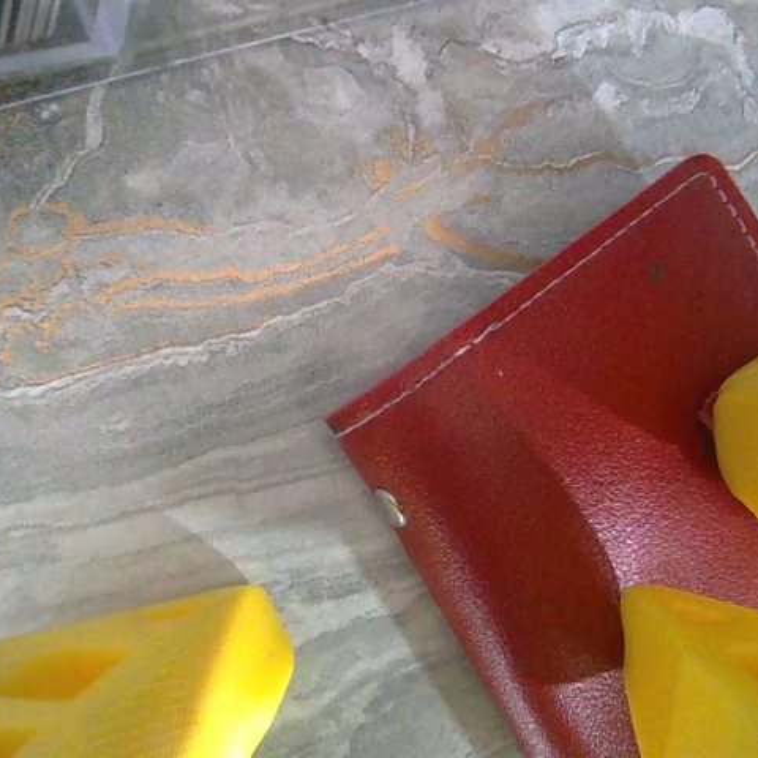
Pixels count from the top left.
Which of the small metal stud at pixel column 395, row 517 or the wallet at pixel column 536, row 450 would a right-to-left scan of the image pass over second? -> The small metal stud.
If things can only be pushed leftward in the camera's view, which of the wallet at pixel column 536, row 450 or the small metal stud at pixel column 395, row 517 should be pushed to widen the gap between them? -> The small metal stud.
